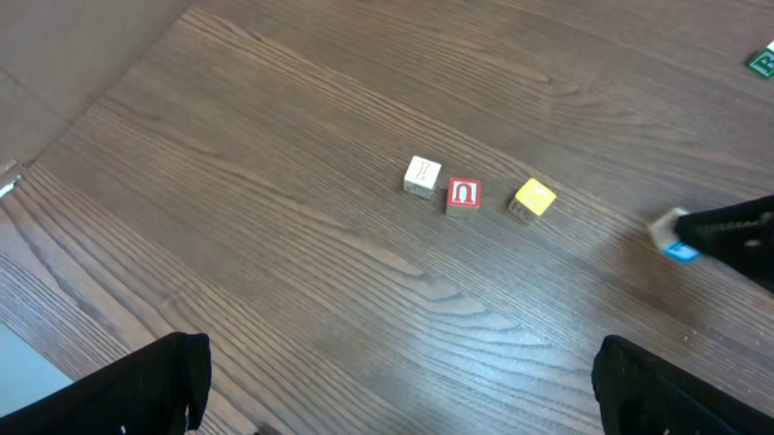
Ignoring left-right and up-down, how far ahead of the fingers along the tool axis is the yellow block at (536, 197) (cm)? 28.1 centimeters
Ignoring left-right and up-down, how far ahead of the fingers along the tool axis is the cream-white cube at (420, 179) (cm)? 29.9 centimeters
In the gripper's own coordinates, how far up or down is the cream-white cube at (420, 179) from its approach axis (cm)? Down: 6.6 centimeters
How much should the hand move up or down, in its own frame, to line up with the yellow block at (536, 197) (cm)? Down: 7.8 centimeters
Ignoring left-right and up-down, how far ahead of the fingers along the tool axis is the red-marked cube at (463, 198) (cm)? 28.3 centimeters
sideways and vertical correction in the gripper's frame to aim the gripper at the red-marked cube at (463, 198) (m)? Right: 0.074 meters, then down: 0.080 meters
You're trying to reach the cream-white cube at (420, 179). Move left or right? Right
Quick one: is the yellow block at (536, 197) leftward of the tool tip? No
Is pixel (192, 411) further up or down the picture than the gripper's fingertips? Down
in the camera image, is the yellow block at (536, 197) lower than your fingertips No
